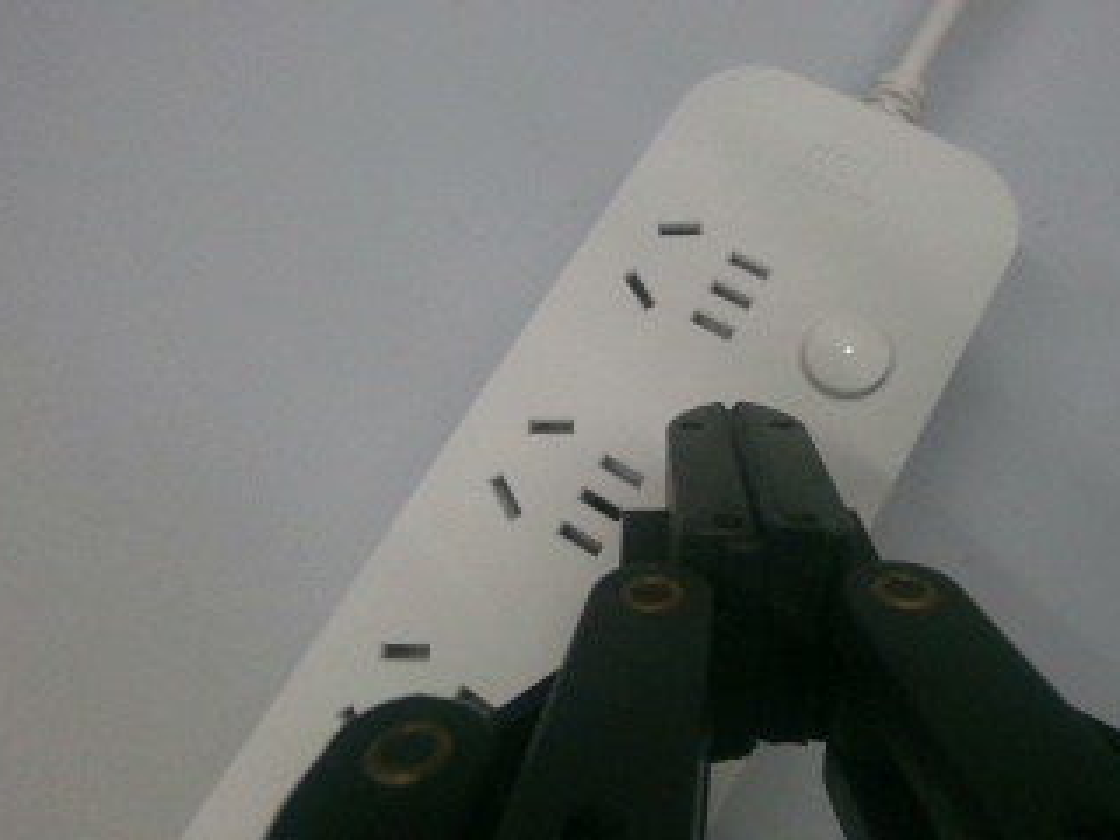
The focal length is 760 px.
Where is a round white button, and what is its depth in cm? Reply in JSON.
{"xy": [845, 348], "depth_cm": 12.5}
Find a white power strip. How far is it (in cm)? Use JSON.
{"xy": [778, 281], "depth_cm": 13.1}
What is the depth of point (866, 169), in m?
0.135
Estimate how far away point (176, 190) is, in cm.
18.2
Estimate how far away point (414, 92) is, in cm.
18.6
